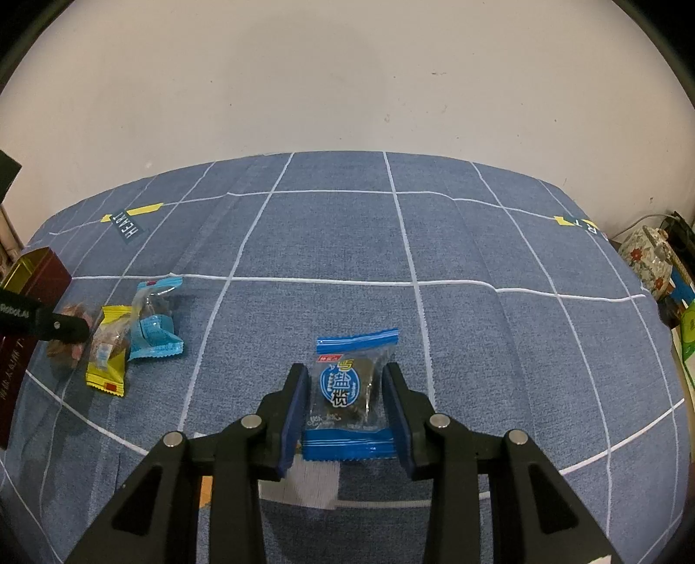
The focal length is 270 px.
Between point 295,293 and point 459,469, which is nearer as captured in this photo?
point 459,469

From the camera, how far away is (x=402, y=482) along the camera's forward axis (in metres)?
0.094

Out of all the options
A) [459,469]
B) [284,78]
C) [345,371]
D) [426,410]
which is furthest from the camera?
[284,78]

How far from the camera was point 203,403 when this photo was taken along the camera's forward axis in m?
0.118

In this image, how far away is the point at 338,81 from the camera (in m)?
0.256

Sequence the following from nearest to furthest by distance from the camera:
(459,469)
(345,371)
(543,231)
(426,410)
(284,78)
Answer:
(459,469), (426,410), (345,371), (543,231), (284,78)

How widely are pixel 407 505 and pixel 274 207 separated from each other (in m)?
0.247

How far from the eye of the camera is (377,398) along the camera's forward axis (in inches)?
4.08

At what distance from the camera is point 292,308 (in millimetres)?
157

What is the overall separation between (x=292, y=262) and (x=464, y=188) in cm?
21.3

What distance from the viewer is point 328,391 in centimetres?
10.3

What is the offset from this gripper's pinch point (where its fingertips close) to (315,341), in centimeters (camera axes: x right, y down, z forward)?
(-1.6, -1.4, 1.3)

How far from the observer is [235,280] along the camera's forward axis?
17.5 centimetres

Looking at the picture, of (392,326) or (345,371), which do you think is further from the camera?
(392,326)

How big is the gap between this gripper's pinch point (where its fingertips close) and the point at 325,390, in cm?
2.7

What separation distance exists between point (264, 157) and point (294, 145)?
45 mm

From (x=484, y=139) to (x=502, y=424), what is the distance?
36.2cm

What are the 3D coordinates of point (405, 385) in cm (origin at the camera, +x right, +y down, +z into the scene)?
(2.3, 3.2, 9.4)

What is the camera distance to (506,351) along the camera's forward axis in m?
0.133

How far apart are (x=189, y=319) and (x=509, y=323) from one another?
205 millimetres

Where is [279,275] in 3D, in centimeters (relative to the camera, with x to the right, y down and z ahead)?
(-4.2, -1.6, 17.6)

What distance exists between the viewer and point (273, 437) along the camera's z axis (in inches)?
2.73

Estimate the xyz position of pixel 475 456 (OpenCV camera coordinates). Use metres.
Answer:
(0.036, 0.043, 0.057)

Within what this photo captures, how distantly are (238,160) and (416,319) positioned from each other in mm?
343

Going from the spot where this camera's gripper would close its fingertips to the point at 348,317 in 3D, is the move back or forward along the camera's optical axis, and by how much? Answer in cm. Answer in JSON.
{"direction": "forward", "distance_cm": 2.3}

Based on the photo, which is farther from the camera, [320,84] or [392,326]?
[320,84]

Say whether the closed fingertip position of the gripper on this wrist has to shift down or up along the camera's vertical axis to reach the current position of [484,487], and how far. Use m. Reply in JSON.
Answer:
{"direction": "down", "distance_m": 0.049}
